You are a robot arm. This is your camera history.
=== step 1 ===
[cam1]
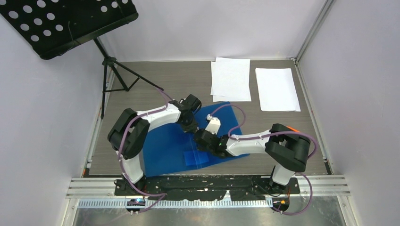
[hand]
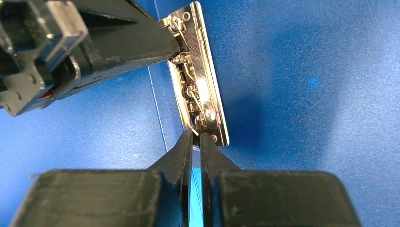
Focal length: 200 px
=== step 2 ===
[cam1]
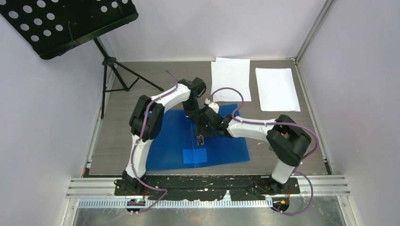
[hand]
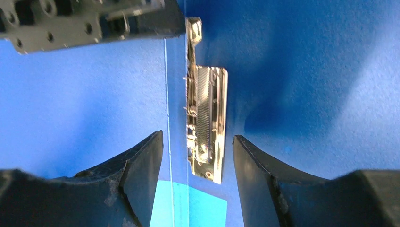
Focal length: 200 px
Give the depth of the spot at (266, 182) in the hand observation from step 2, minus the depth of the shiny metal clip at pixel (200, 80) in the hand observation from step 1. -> -6.4cm
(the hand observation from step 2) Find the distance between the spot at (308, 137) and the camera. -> 14.4cm
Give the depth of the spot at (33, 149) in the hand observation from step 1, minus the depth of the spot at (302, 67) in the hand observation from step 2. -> 10.7cm
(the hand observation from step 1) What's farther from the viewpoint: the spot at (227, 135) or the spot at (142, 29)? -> the spot at (227, 135)
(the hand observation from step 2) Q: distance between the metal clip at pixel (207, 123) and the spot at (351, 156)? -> 10.3cm
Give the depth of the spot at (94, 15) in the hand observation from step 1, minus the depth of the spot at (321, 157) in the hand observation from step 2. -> -5.0cm
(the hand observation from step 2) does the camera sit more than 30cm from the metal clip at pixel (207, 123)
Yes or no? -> no
